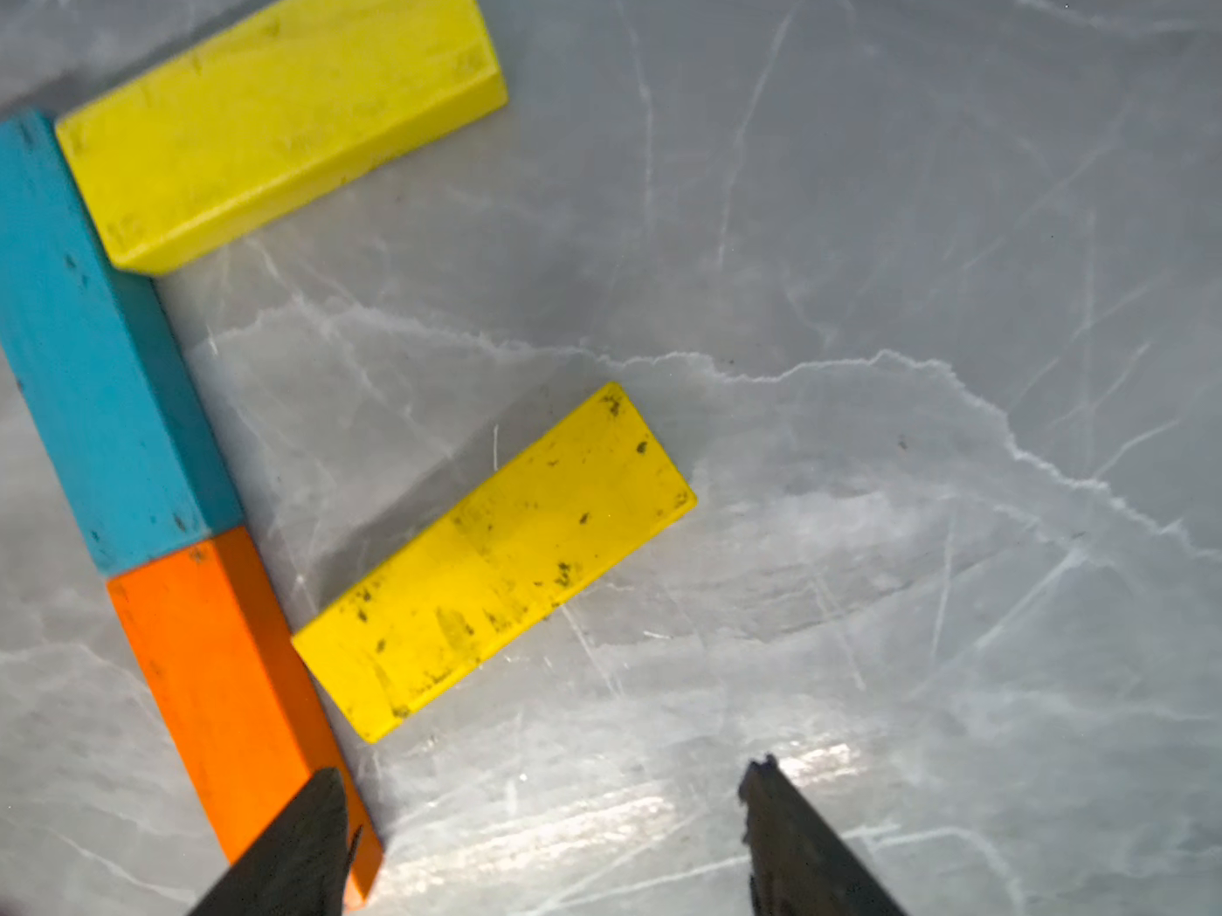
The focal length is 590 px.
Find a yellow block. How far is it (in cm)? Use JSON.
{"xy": [359, 68], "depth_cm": 11.6}
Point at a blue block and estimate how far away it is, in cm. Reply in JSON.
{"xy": [79, 315], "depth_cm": 12.6}
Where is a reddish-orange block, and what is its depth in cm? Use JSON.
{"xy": [202, 617], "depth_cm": 13.4}
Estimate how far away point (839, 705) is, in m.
0.140
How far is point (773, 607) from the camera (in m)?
0.139
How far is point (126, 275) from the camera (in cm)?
13.0
